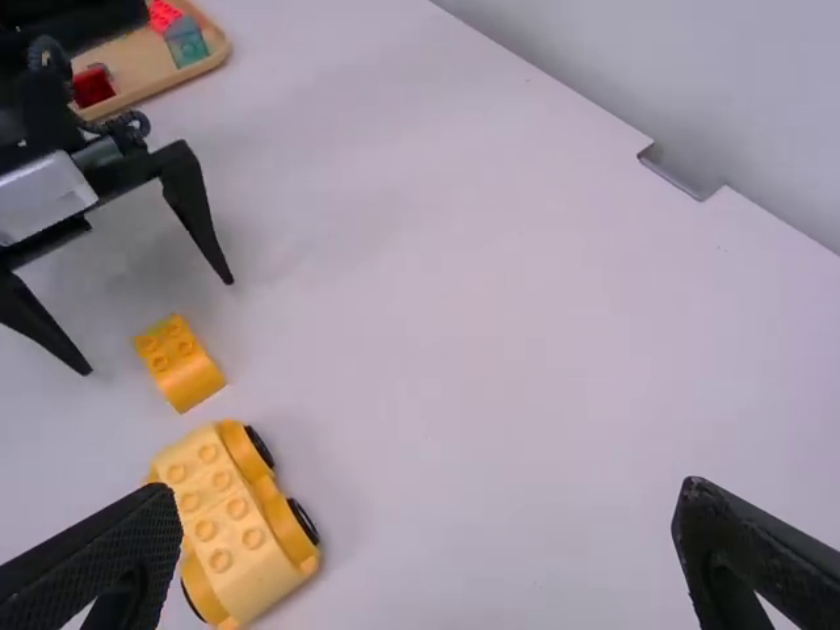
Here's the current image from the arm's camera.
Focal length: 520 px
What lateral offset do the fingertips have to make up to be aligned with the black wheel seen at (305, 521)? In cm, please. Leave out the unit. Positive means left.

5.9

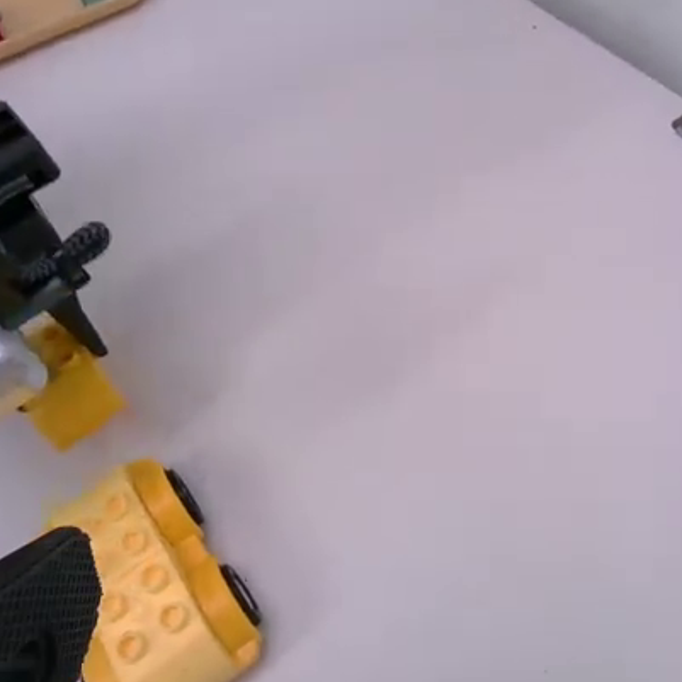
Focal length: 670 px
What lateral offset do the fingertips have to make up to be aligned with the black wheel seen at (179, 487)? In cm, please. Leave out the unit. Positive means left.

9.7

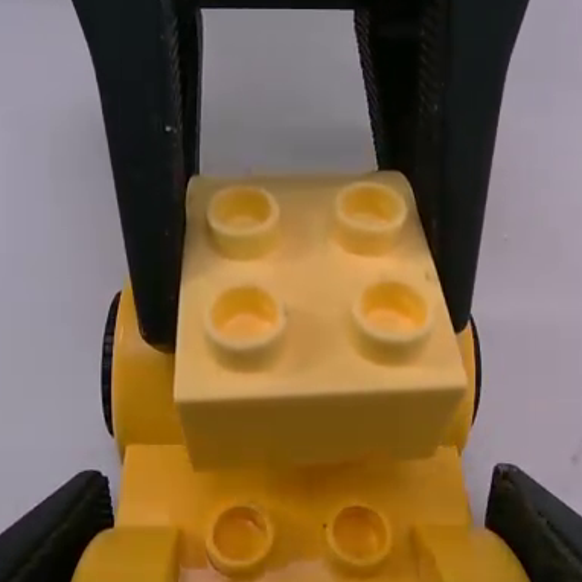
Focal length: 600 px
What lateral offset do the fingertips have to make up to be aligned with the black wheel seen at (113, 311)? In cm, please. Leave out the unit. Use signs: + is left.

2.9

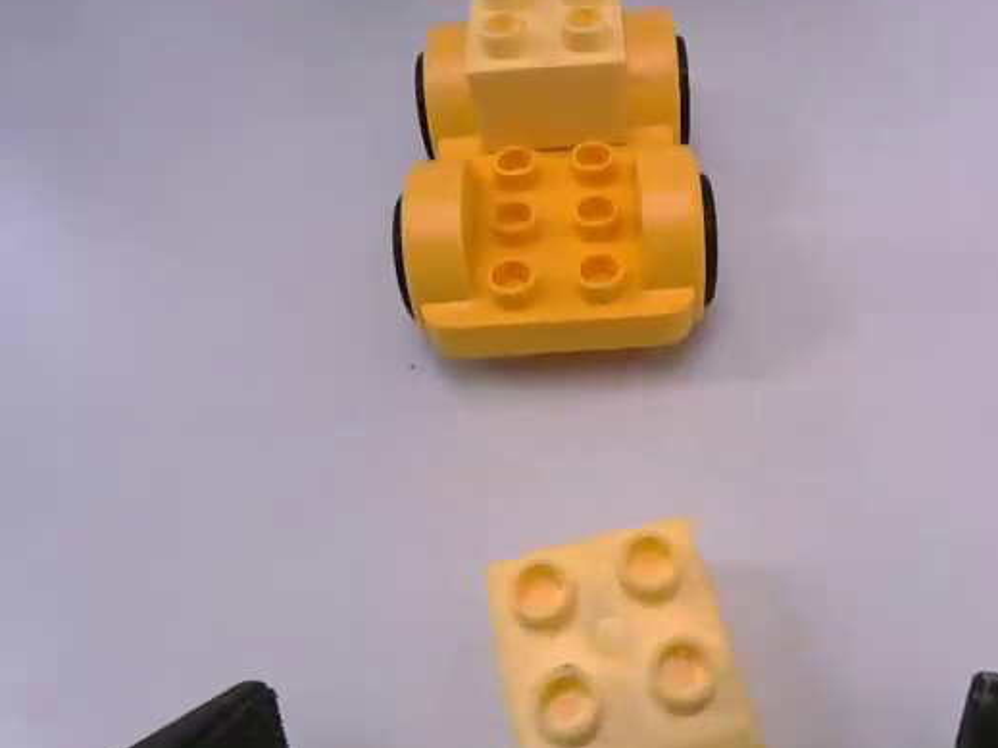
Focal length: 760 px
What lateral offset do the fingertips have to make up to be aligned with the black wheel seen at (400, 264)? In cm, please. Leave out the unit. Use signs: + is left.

4.1

